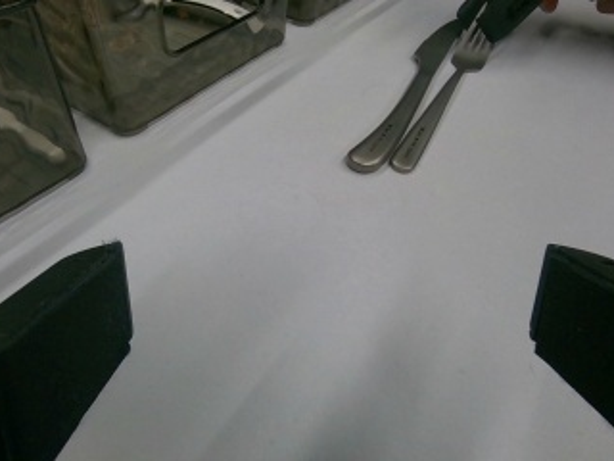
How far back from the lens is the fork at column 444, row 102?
268 millimetres.
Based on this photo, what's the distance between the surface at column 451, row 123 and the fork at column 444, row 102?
20 millimetres.
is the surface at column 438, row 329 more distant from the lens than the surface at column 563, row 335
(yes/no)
Yes.
